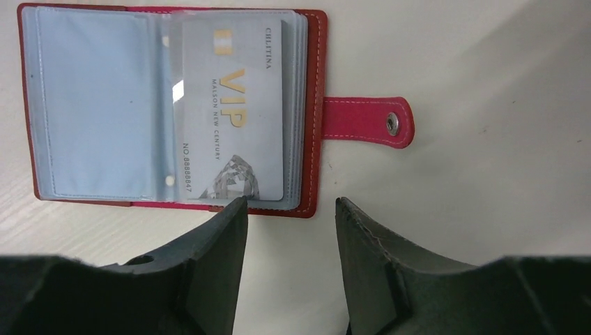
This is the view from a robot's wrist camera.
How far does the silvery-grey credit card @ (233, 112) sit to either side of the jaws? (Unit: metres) About 0.028 m left.
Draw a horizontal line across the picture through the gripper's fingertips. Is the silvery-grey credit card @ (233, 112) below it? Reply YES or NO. NO.
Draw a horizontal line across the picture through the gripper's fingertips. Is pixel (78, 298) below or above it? In the picture, pixel (78, 298) is below the gripper's fingertips.
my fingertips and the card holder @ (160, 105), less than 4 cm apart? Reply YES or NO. NO.
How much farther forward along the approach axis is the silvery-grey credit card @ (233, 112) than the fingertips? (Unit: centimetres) About 3.3 cm along the axis.
